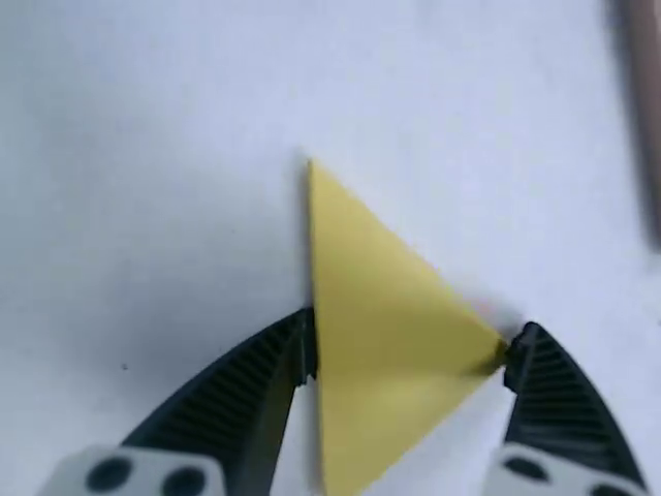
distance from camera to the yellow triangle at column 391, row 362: 5 inches
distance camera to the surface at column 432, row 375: 5 inches
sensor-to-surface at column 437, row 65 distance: 5 inches
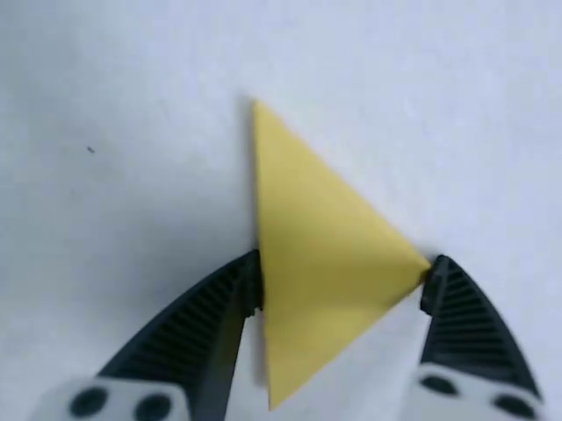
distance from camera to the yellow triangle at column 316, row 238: 5 inches
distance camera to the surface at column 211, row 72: 4 inches
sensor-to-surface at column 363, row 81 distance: 5 inches
